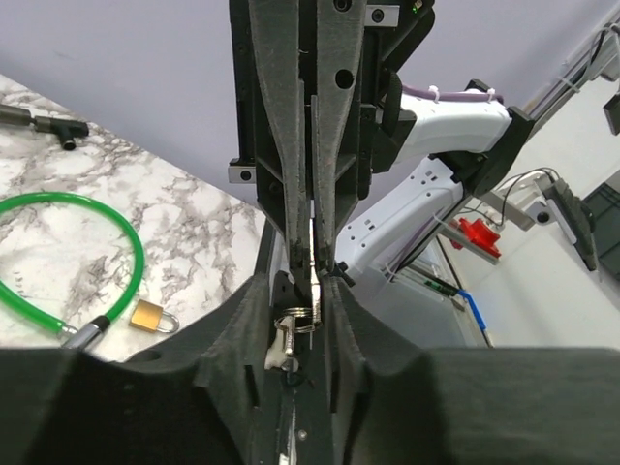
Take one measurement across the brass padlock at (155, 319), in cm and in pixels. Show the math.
Physical span ≈ 3.3 cm
Edge pixels: (151, 332), (160, 307)
Apparent span = √((160 - 151)² + (332 - 307)²) = 27 px
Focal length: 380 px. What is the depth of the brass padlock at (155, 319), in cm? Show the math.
Depth = focal length · physical span / apparent span = 380 · 3.3 / 27 = 46.4 cm
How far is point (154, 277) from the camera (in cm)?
52.7
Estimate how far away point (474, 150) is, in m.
0.449
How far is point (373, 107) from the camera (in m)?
0.193
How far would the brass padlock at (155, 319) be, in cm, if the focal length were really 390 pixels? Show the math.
Depth = focal length · physical span / apparent span = 390 · 3.3 / 27 = 47.7 cm
